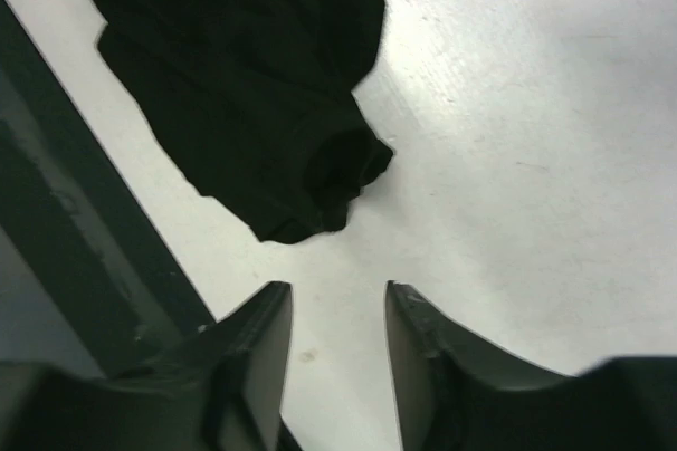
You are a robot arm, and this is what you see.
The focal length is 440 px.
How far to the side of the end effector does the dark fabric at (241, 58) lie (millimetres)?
left: 62
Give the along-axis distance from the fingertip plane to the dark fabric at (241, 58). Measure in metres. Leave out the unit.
0.192
